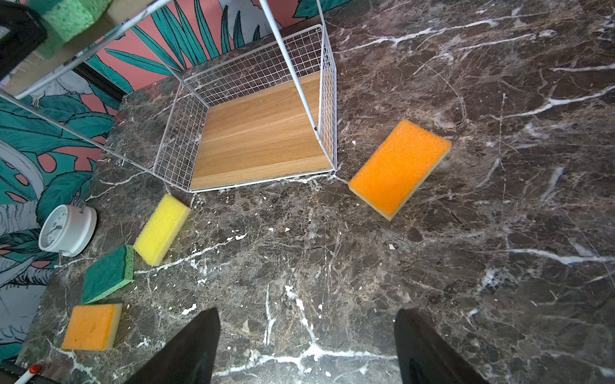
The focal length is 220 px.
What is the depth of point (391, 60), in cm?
36.3
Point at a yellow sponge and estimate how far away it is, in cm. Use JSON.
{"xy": [152, 244], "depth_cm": 40.3}
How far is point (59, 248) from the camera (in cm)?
48.5
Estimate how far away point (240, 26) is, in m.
0.546
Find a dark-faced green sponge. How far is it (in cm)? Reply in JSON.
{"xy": [110, 272], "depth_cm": 42.4}
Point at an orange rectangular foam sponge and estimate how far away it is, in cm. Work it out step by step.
Position in the image: (411, 152)
Opposite edges: (368, 203), (428, 131)
Size in pixels = sqrt((428 - 368)^2 + (203 - 131)^2) = 94 px
True size ≈ 11.8 cm
Depth = focal length * true size / size in pixels = 220 * 11.8 / 94 = 27.6 cm
